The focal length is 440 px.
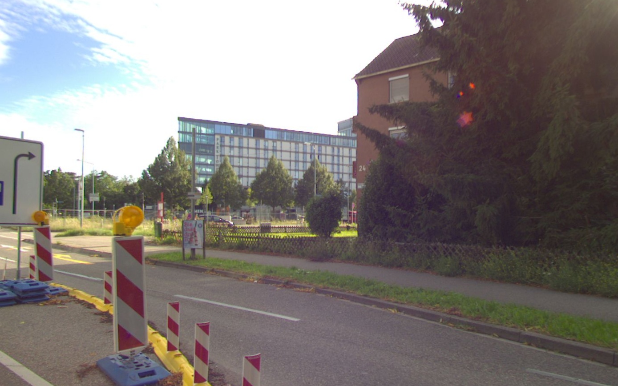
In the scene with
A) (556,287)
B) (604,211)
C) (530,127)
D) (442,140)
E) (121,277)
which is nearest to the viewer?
(556,287)

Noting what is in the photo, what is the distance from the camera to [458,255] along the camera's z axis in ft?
34.8

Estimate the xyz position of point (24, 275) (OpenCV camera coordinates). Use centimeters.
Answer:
(-716, 201, 1098)

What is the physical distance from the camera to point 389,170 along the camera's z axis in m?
18.7

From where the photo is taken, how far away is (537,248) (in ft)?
34.2

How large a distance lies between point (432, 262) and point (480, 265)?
50.2 inches

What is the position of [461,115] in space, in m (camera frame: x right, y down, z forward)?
(4.54, -2.24, 13.37)

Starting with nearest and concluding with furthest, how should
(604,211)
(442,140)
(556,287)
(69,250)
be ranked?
(556,287)
(604,211)
(442,140)
(69,250)

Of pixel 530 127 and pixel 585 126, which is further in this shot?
pixel 530 127

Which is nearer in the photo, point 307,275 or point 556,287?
point 556,287

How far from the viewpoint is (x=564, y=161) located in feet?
34.9

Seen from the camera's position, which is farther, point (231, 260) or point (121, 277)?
point (231, 260)

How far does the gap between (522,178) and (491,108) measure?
6.40 ft

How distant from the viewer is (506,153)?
12.8 metres

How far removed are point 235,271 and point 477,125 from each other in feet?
25.4

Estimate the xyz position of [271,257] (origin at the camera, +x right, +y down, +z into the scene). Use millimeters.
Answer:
(-1276, 2113, 14951)

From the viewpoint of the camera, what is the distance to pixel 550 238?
402 inches

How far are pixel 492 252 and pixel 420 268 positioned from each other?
178 centimetres

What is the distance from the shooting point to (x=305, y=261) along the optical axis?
1354 centimetres

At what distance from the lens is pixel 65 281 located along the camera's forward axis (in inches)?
389

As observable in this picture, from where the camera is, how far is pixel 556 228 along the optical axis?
1000 cm

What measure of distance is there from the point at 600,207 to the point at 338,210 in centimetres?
1358

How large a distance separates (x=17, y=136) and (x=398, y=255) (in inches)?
356
